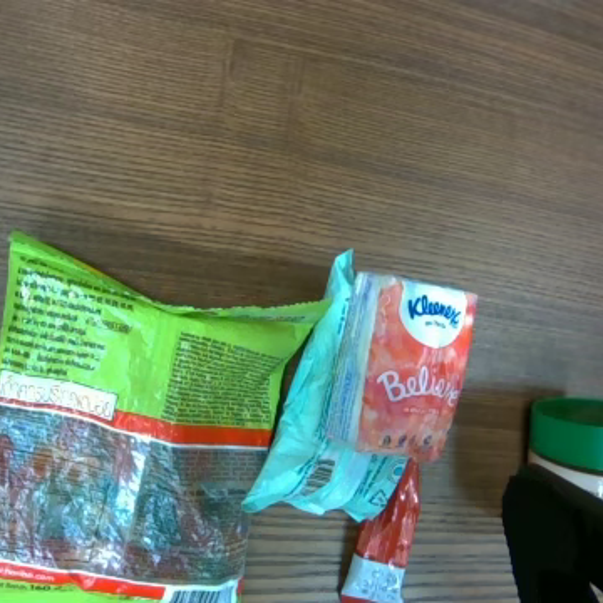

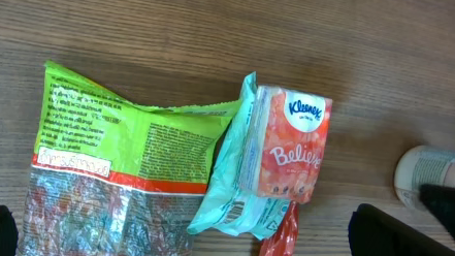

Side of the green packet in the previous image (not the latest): left.
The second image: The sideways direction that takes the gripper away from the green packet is right.
